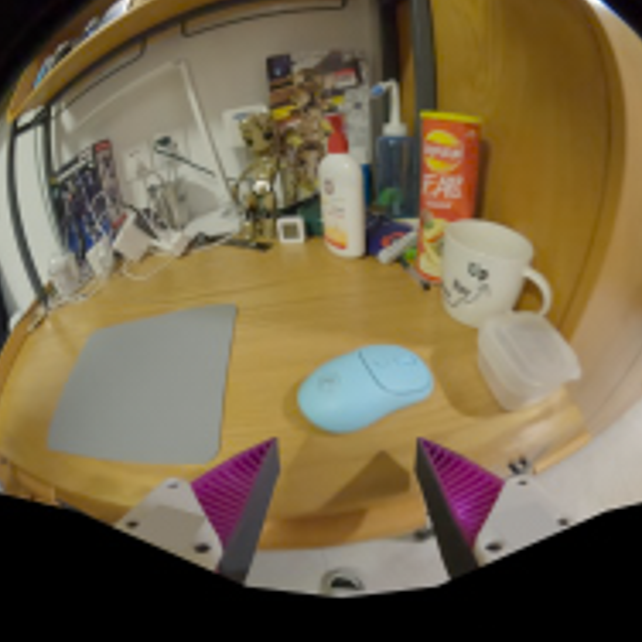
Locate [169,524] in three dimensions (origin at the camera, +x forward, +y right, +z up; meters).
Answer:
(0.069, -0.051, -0.065)

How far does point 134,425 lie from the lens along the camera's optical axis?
232 mm

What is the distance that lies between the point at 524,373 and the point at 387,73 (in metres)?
0.608

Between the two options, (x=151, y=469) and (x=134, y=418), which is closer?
(x=151, y=469)

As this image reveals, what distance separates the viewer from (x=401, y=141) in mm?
402

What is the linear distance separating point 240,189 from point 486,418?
0.559 meters

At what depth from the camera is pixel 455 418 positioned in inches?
8.30

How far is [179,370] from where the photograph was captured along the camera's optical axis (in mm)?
284

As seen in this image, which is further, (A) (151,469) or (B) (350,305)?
(B) (350,305)

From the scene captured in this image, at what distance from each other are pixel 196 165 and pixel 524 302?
61.9cm

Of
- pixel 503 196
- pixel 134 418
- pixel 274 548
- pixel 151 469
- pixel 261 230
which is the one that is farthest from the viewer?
pixel 261 230

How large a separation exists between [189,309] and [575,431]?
45.4cm

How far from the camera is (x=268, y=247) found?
1.571 feet

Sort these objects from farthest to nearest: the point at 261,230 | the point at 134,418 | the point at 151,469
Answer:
the point at 261,230, the point at 134,418, the point at 151,469

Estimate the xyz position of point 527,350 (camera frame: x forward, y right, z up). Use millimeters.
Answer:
(200, 167, -23)

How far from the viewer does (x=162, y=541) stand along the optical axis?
0.060m

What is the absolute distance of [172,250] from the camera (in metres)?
0.487

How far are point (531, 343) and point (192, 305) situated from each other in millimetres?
389

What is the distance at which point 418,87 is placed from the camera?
33.6cm

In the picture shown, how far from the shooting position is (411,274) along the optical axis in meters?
0.372

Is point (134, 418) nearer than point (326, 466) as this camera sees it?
No

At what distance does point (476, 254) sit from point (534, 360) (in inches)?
4.07

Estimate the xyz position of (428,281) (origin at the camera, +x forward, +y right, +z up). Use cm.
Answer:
(35.0, 13.2, 4.9)
